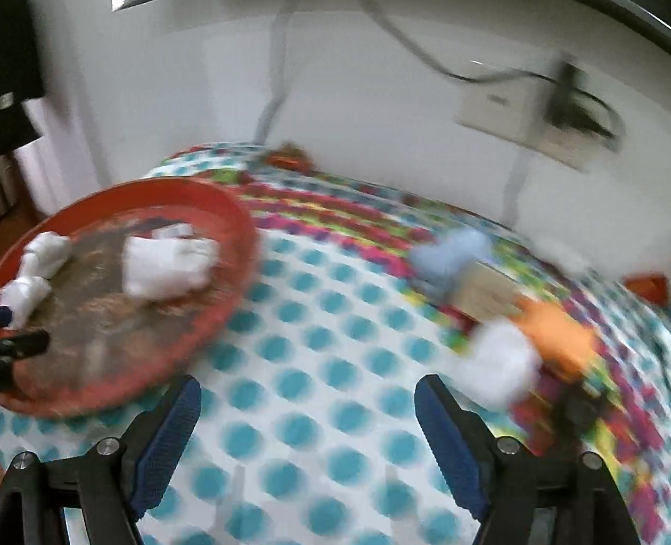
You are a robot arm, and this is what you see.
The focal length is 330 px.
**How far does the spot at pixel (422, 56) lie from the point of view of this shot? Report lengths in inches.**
approximately 12.4 in

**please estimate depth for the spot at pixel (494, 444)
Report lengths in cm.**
approximately 6.9 cm

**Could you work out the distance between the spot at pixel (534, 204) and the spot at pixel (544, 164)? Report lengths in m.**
approximately 0.054 m

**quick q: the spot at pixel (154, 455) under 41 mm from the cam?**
no

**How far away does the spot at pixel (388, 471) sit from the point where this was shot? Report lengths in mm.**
approximately 171 mm

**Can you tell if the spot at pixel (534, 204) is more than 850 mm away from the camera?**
no

